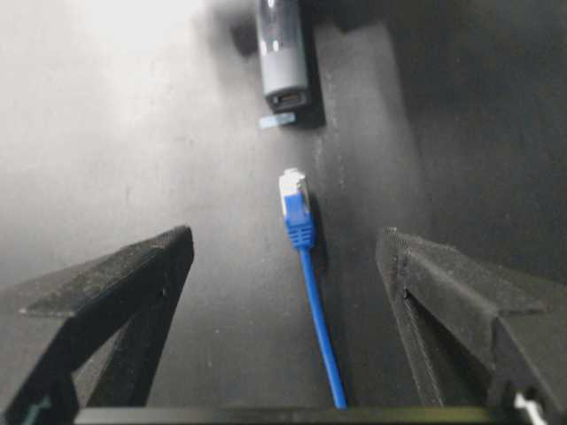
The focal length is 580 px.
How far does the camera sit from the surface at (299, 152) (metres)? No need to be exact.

Somewhere near 0.28 m.

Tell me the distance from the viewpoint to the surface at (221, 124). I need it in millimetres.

Looks like 291 mm.

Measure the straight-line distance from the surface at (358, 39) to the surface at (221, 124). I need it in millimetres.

It comes to 83 mm.

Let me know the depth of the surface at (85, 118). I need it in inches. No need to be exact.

It's about 12 in away.

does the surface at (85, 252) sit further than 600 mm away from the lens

No

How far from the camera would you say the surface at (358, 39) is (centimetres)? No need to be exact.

The depth is 30 cm.

